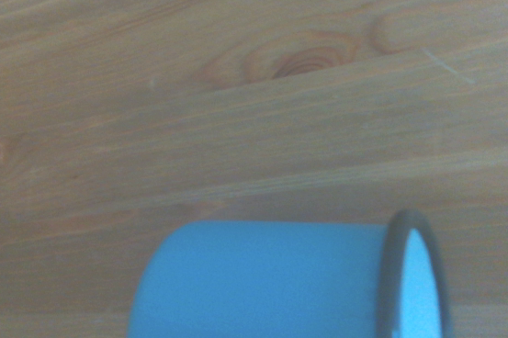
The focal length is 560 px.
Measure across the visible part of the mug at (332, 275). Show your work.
Actual span ≈ 10.3 cm
Opposite edges: (142, 275), (444, 275)
Span in the image = 444 - 142 = 302 px
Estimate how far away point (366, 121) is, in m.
0.219
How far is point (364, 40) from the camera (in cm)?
22.3
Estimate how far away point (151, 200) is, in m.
0.254
